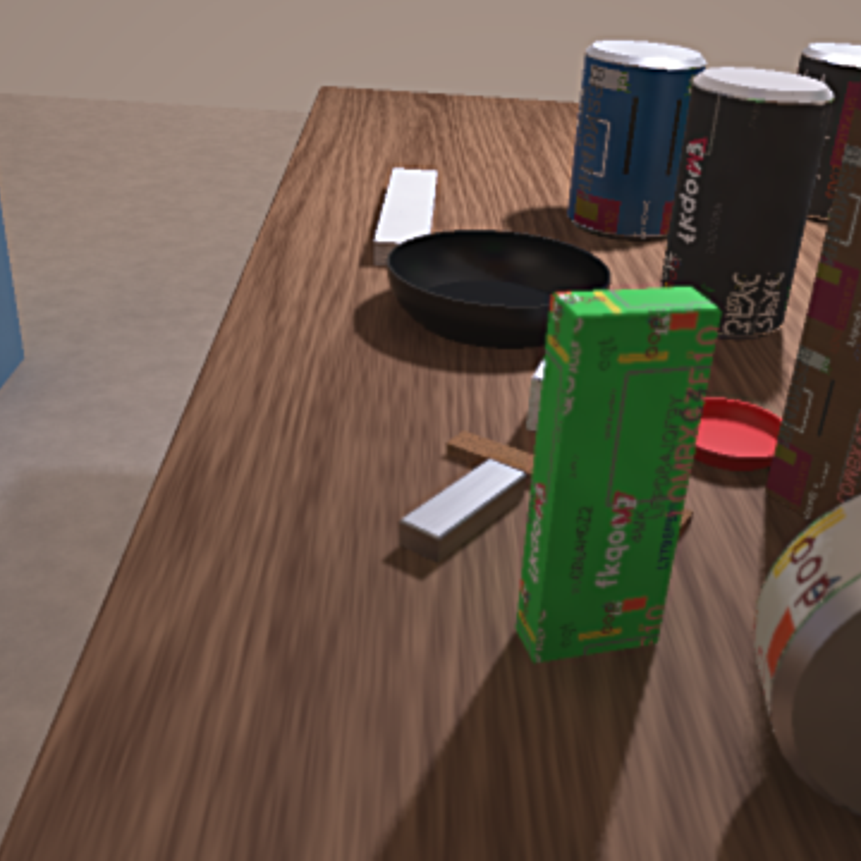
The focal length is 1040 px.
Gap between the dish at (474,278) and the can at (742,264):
31 mm
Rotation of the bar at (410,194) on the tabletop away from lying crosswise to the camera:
88 degrees
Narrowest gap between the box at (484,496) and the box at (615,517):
39 mm
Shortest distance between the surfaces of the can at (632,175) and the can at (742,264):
88 mm
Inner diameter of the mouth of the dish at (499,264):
109 mm
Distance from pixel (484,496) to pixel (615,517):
83 mm
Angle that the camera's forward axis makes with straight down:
61 degrees
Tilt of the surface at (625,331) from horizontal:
90 degrees
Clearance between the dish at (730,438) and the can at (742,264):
86 mm
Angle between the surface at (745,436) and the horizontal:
1 degree
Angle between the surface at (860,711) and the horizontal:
90 degrees
